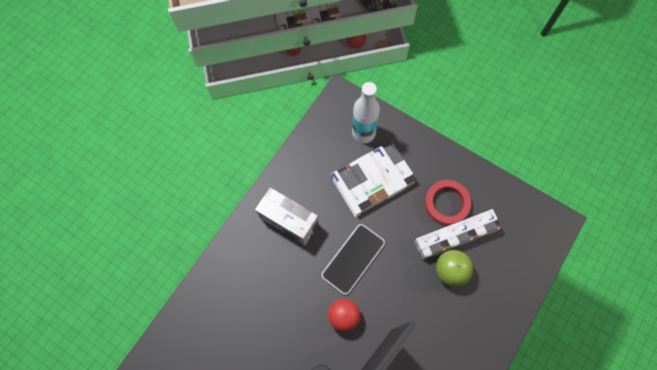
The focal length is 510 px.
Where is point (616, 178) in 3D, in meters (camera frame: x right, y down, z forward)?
(1.097, -0.027, 1.960)

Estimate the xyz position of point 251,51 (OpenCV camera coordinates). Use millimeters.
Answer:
(-275, -480, 1845)

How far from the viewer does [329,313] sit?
1.138 m

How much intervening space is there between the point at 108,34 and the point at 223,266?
145.5 centimetres

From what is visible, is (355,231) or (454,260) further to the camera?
(355,231)

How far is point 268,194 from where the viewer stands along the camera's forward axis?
1191 millimetres

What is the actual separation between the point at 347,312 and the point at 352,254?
5.91 inches

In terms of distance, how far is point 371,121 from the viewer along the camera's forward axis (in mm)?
1196

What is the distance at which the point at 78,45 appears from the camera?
7.151 feet

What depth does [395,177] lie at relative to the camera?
1.257m

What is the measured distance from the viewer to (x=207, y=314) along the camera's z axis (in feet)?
3.900

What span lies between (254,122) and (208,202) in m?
0.366

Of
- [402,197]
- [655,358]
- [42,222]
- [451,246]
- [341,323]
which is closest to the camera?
[341,323]

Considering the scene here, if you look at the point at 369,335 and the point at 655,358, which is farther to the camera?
the point at 655,358

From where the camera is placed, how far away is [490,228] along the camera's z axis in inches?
47.38

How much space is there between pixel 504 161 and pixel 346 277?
3.469 ft

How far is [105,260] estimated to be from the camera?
1.893 meters
